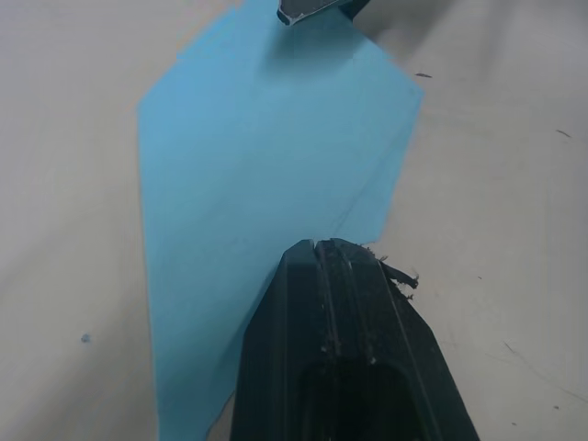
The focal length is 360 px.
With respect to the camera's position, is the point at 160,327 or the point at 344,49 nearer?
the point at 160,327

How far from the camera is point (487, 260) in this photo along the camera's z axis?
4.09 inches

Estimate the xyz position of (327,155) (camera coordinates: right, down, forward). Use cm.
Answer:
(1.0, -2.0, 11.1)

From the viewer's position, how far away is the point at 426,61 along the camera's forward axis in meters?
0.135

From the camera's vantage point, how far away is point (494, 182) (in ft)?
0.381

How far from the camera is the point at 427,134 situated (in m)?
0.121

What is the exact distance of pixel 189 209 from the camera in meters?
0.104

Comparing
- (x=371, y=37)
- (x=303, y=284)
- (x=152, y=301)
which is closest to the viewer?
(x=303, y=284)

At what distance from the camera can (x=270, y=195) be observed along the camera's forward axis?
0.106 metres

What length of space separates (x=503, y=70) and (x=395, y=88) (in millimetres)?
50

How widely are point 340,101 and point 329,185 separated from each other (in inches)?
1.18

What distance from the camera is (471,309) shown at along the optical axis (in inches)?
3.86

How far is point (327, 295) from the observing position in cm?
6.6

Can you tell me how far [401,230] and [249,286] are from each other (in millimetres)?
47

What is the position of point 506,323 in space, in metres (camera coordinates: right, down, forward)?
(0.057, 0.028, 0.097)

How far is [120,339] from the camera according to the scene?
0.294ft

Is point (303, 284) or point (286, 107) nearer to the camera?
point (303, 284)

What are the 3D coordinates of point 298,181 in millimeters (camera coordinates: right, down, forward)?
(1, -11, 108)

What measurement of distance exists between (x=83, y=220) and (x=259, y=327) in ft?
0.230

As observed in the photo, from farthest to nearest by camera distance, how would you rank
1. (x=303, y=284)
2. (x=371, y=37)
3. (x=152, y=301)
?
(x=371, y=37) → (x=152, y=301) → (x=303, y=284)

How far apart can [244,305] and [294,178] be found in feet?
0.132

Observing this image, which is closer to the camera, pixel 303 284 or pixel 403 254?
pixel 303 284

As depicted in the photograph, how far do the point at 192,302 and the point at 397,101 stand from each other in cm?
9.1
